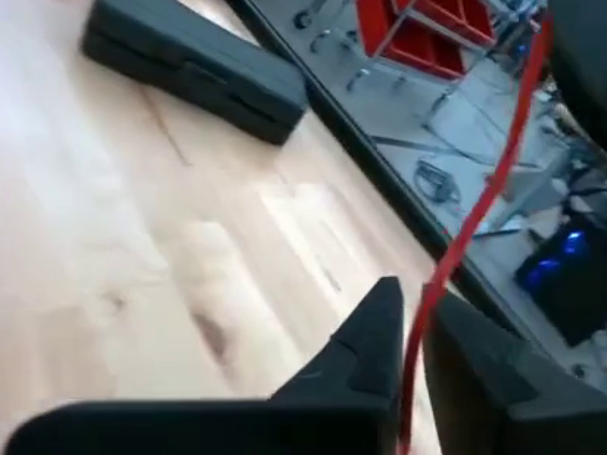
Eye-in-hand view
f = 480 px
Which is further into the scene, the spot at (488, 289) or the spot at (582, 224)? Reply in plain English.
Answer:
The spot at (582, 224), by depth.
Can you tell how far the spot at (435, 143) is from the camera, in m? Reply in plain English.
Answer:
3.082 m.
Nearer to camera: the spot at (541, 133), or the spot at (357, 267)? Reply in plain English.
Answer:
Should be the spot at (357, 267).
